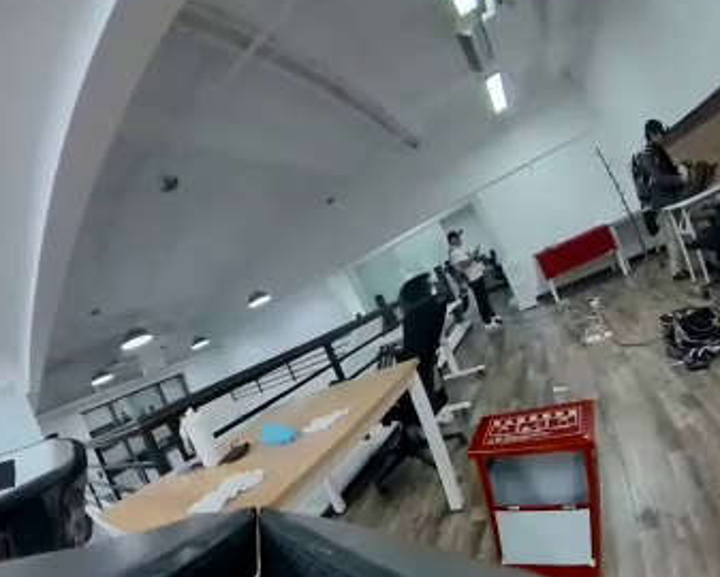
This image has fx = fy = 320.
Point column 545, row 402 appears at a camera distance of 209 centimetres.
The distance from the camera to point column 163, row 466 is 113 centimetres.
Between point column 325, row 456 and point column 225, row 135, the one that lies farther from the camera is point column 225, row 135.
